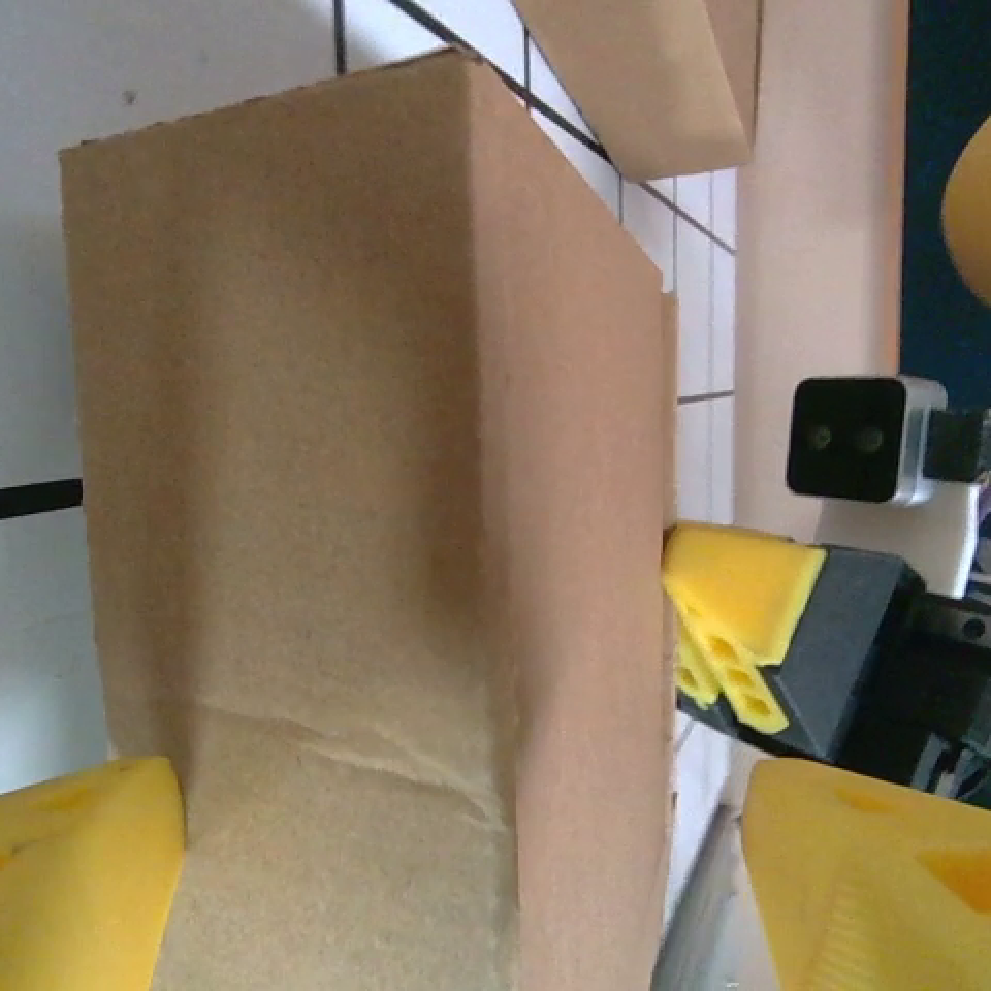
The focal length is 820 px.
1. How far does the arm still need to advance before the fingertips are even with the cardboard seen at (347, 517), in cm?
0.5
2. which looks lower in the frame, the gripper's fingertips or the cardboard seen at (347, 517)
the gripper's fingertips
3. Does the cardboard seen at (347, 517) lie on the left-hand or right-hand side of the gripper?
left
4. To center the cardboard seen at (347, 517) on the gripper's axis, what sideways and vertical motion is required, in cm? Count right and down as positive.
[-1.2, -3.3]
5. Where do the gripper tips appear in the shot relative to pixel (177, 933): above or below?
above
